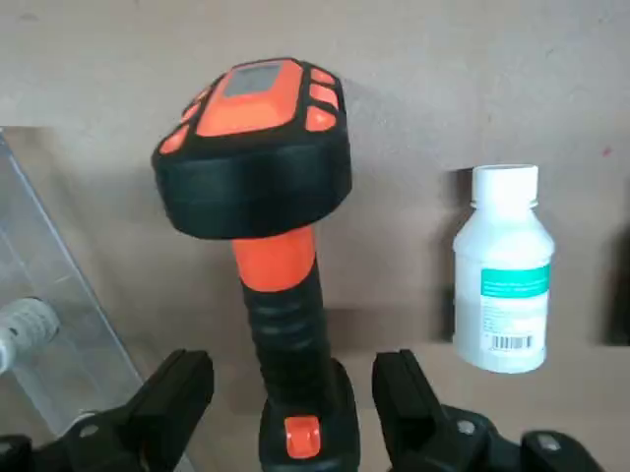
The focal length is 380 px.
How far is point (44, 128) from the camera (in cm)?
20.3
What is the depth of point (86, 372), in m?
0.24
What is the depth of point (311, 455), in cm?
15.9
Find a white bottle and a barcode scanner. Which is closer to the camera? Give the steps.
White bottle: at (503, 295), depth ≈ 17.7 cm
Barcode scanner: at (283, 256), depth ≈ 13.3 cm
Depths: 13.3 < 17.7
Closer to the camera: barcode scanner
